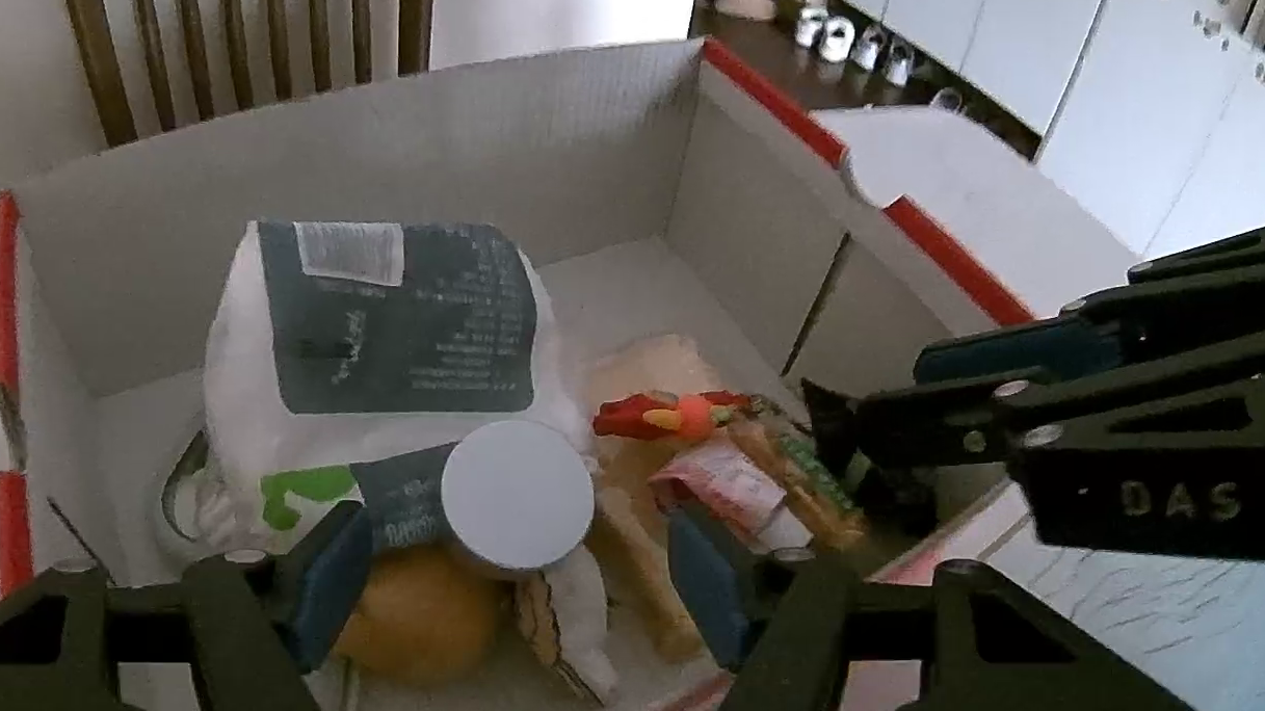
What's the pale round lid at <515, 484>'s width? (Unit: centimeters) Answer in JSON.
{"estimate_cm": 3.8}
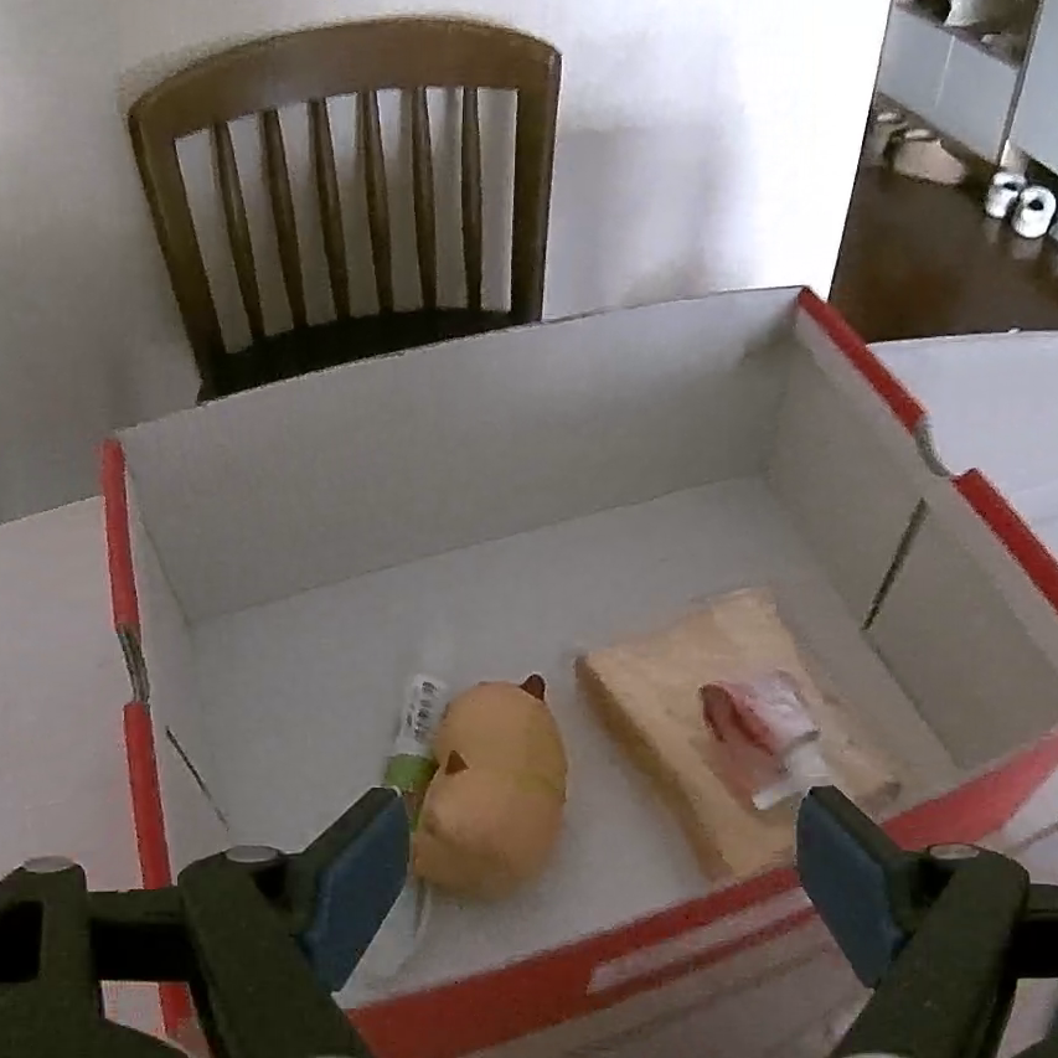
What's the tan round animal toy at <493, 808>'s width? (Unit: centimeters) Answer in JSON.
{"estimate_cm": 4.2}
